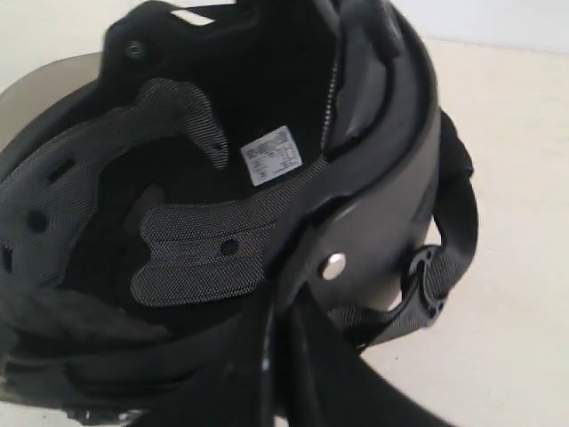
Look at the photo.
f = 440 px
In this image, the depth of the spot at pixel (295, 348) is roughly 3.3 inches.
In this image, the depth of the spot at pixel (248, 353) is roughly 3.2 inches.
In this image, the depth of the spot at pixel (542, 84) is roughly 14.7 inches.
